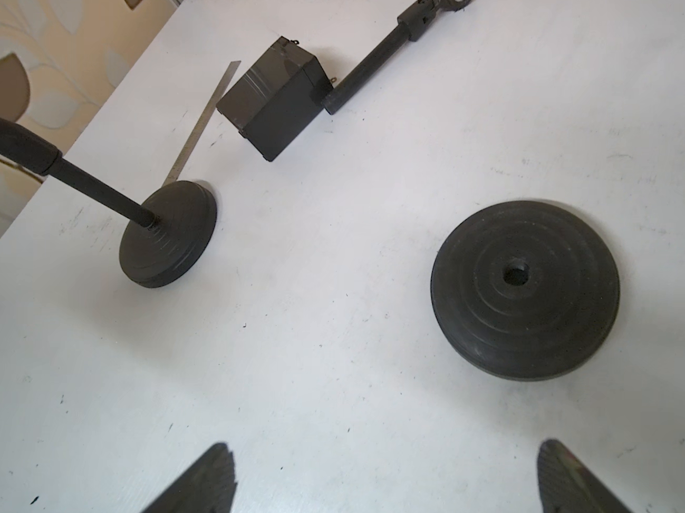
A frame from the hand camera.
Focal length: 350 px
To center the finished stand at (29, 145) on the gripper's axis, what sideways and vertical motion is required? Left: 26.9 cm / up: 4.2 cm.
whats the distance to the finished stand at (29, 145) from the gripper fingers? Roughly 34.6 cm.
